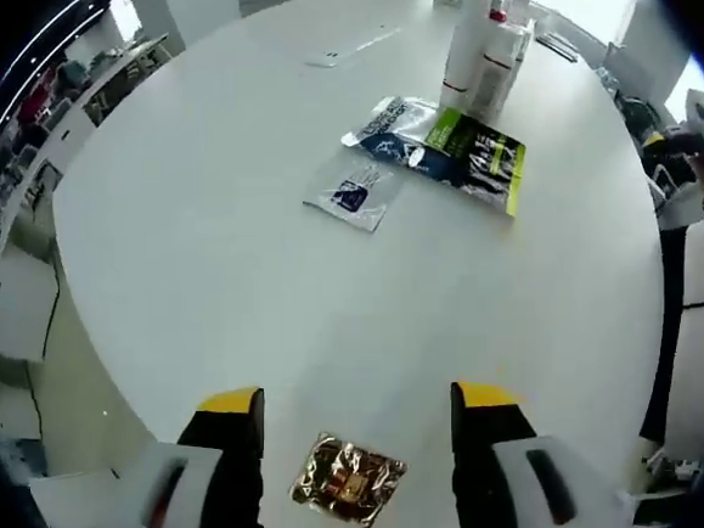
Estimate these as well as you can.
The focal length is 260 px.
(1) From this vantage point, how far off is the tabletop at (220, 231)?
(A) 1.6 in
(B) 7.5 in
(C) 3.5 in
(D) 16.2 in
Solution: B
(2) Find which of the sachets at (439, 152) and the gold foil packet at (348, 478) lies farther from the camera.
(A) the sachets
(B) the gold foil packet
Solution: A
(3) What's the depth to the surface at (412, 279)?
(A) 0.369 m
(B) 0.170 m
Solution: B
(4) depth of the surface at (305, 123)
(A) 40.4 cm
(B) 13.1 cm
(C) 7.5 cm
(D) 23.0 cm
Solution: D
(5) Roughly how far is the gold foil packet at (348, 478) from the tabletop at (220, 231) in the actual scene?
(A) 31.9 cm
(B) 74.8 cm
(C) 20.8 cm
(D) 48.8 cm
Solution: C
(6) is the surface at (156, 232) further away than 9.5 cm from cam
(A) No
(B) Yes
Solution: B
